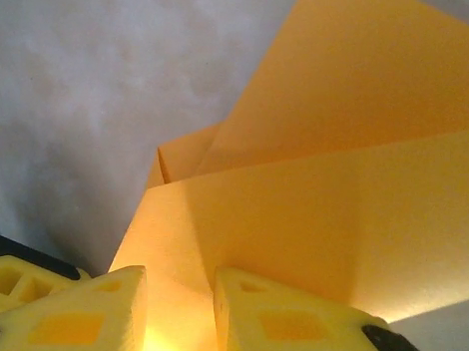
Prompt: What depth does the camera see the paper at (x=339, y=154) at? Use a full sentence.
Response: Seen from the camera, the paper at (x=339, y=154) lies at a depth of 0.075 m.

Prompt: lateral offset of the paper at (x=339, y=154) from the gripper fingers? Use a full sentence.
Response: The side offset from the fingertips to the paper at (x=339, y=154) works out to 0.030 m right.

